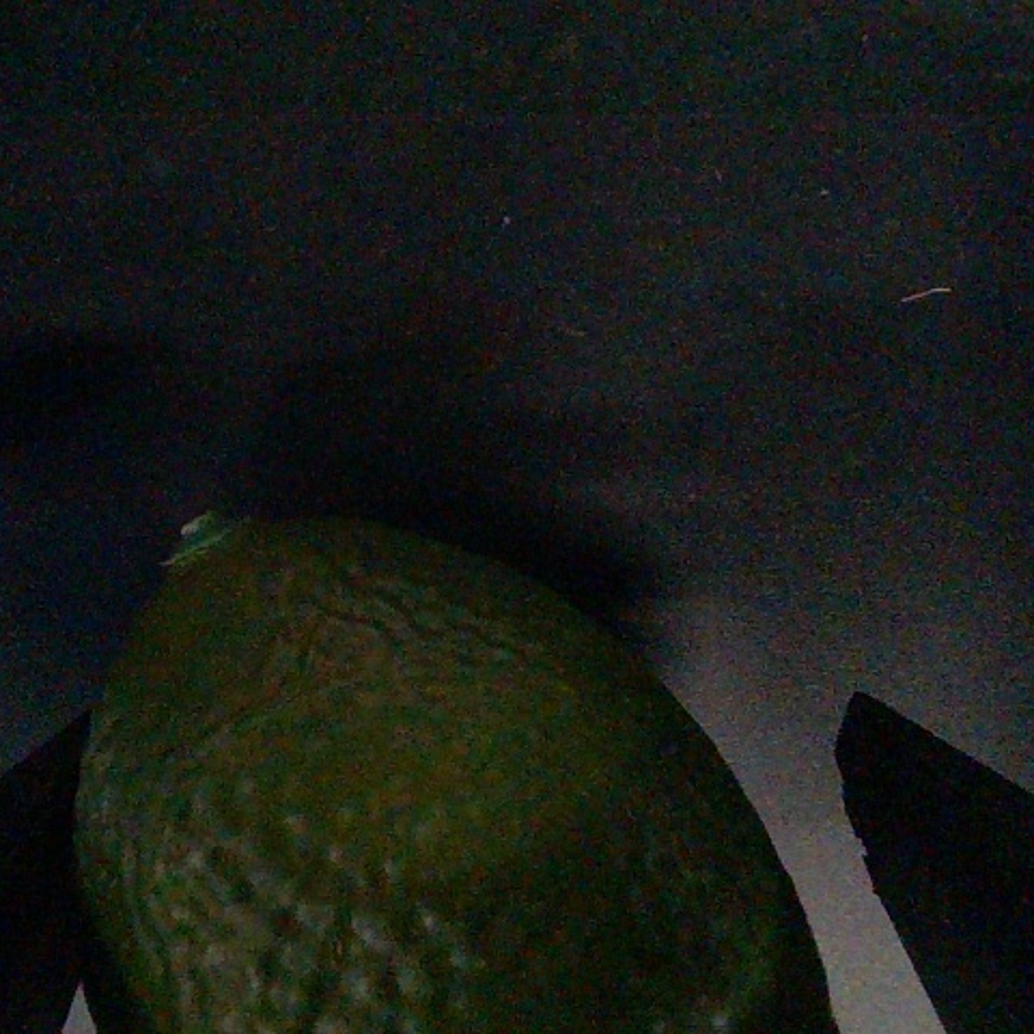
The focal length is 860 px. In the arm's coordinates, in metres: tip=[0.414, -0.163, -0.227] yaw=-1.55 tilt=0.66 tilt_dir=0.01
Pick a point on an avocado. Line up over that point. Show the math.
Avocado: at (418, 864)
Going straight down, the gripper lands at: (464, 719)
Offset right in the picture: about -0.006 m
Offset up in the picture: about -0.008 m
Picture right, in the arm's axes = (cos(yaw), sin(yaw)) = (cos(-1.55), sin(-1.55)) = (0.021, -1.000)
Picture up, in the arm's axes = (-sin(yaw), cos(yaw)) = (1.000, 0.021)
Move = offset right * picture right + offset up * picture up = -0.006 * (0.021, -1.000) + (-0.008) * (1.000, 0.021) = (-0.008, 0.006) m
New position = tip + move = (0.414, -0.163) + (-0.008, 0.006) = (0.406, -0.157) m
Length of the move = sqrt((-0.008)^2 + 0.006^2) = 0.010 m
Already lined up (within 0.02 m)? 0.010 < 0.02, so yes
